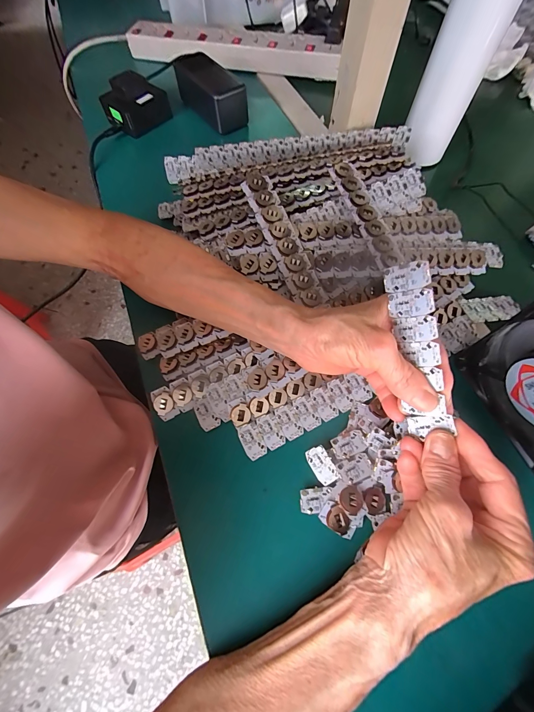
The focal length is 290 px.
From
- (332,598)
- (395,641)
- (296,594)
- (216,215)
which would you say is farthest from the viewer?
(216,215)

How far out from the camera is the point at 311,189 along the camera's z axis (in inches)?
12.69

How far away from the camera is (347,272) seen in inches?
11.47

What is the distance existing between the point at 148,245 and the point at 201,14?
1.975 ft

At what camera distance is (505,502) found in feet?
0.59

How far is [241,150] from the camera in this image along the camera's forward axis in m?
0.36

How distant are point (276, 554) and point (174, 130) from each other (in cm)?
58.7

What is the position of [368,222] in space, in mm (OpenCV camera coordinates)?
(101, -133, 293)

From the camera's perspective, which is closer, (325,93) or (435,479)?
(435,479)

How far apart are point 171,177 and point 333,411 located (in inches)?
14.48

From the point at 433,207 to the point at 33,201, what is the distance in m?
0.40

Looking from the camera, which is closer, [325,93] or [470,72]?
[325,93]

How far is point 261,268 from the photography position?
28.3cm

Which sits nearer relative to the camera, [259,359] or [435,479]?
[435,479]

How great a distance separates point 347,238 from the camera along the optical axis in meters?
0.30

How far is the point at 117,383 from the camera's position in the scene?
0.42 meters

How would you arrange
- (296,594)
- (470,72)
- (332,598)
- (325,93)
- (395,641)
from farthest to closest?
(470,72)
(325,93)
(296,594)
(332,598)
(395,641)

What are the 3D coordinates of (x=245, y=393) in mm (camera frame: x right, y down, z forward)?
(-19, 34, 267)

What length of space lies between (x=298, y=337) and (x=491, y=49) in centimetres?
71.8

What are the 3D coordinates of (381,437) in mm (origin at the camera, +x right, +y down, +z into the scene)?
(95, 68, 244)

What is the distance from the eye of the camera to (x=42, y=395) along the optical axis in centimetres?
27.7

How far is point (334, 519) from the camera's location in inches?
9.06

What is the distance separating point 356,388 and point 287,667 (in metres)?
0.20
